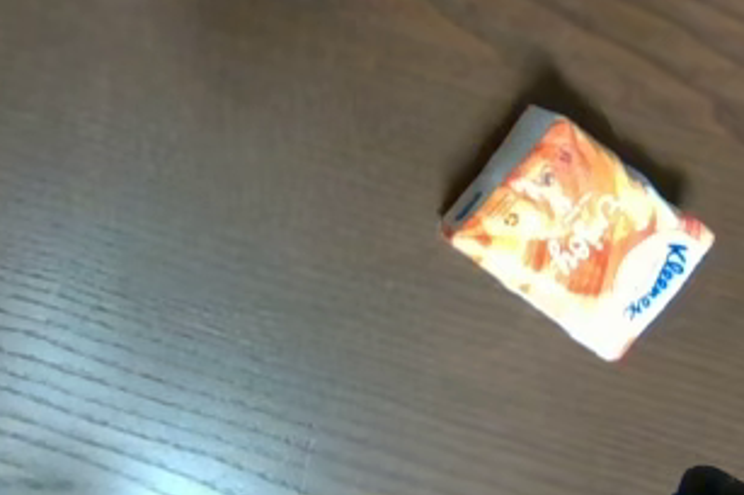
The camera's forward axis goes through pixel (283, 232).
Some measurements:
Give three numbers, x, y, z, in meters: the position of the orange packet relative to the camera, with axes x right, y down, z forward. (0.092, 0.000, 0.247)
